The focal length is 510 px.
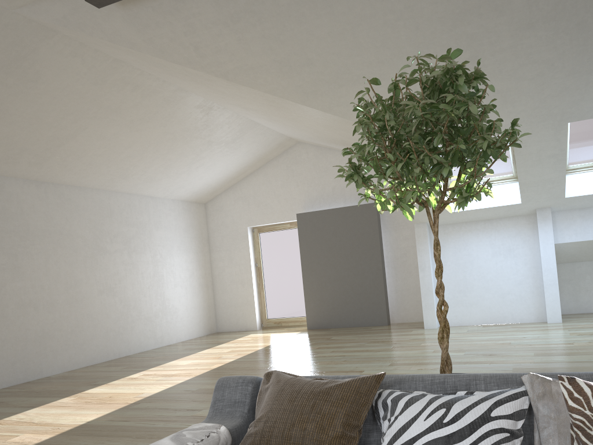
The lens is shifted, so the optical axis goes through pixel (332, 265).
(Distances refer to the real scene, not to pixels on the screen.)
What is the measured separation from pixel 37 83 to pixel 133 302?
4.19 metres

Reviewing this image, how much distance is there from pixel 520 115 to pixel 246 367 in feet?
14.3

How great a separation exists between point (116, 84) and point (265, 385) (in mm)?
5361

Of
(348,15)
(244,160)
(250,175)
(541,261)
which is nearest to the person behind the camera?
(348,15)

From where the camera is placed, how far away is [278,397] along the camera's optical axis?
193cm

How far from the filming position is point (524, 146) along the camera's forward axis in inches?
244

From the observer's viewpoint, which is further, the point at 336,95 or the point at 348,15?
the point at 336,95

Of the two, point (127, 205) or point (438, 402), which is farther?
point (127, 205)

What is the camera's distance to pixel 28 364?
694 cm

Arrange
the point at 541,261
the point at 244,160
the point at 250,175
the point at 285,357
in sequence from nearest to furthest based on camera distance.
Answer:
the point at 285,357 < the point at 541,261 < the point at 244,160 < the point at 250,175

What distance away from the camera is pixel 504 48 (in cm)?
474

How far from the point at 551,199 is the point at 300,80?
417 cm

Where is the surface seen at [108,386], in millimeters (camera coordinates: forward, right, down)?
(6033, -2623, 1420)

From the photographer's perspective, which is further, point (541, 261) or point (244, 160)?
point (244, 160)

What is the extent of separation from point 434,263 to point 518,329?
5.78 feet

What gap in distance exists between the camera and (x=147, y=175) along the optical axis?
8.65 metres

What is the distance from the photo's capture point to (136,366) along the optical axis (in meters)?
7.33

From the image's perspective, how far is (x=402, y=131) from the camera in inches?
83.4

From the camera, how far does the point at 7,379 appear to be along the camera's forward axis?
6.65 m

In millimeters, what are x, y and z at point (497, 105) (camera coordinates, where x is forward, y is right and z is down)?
(5497, 1772, -1710)

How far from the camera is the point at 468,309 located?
8.25m

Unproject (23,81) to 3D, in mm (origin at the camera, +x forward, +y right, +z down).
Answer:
(5448, -3272, -1941)

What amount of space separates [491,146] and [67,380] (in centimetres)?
645
